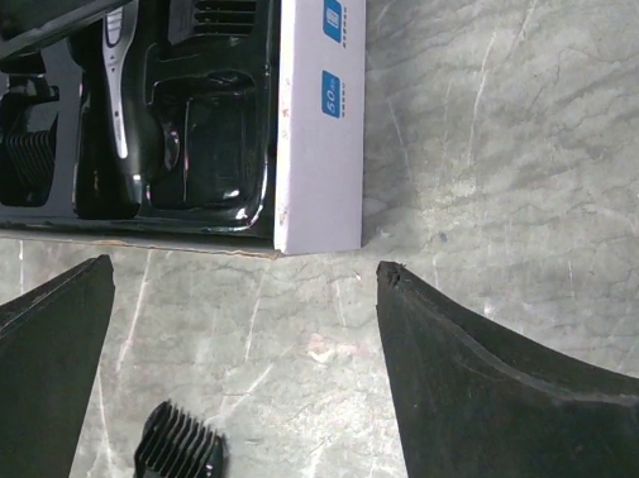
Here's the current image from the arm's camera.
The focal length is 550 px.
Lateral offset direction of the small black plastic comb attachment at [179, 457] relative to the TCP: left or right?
left
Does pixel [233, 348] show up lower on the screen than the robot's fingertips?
yes
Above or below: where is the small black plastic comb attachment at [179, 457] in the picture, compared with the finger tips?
below
